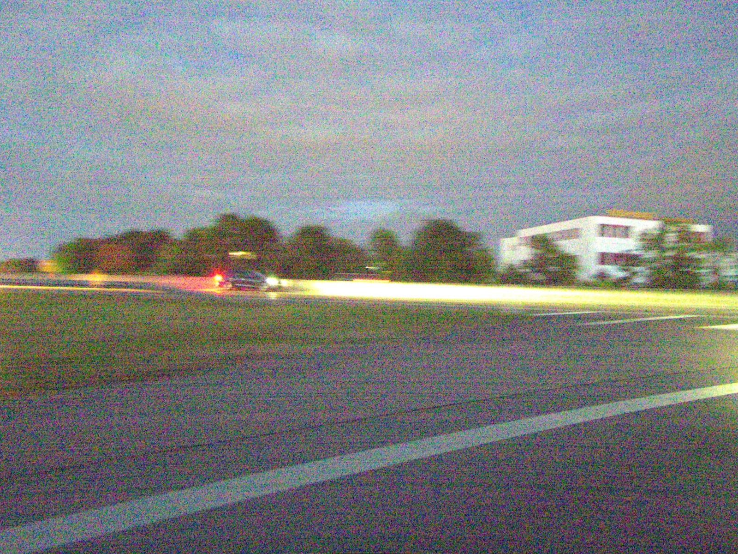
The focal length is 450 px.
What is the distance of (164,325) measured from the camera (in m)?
10.3

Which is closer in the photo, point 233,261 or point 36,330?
point 36,330

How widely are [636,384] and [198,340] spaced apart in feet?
22.2

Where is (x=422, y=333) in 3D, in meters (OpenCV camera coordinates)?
(1.24, 1.25, 10.48)

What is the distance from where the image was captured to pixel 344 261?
61996 mm

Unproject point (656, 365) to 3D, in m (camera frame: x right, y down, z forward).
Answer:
(4.63, 1.37, 7.22)

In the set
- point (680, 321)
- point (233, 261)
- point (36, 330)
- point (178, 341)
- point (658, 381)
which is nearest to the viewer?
point (658, 381)

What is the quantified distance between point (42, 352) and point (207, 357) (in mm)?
2552

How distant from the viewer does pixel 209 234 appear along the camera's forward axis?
76806 millimetres

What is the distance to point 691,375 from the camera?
6.64m

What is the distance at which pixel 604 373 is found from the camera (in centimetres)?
650

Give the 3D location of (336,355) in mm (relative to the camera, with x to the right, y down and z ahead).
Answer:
(-526, 1197, 7241)

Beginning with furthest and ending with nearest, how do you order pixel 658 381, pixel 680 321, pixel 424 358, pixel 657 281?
pixel 657 281
pixel 680 321
pixel 424 358
pixel 658 381

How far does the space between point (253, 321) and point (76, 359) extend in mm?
5310

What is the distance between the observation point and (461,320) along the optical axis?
12.9 metres

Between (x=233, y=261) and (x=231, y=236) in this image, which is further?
(x=231, y=236)

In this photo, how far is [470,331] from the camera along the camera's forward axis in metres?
11.0

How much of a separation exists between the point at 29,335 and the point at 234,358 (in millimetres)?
4743

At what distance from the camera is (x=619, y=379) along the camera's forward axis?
606 cm

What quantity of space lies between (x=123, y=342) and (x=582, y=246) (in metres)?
80.8

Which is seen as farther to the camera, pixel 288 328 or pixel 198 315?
pixel 198 315

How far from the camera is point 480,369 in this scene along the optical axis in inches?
256

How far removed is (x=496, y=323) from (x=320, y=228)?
52.3 meters
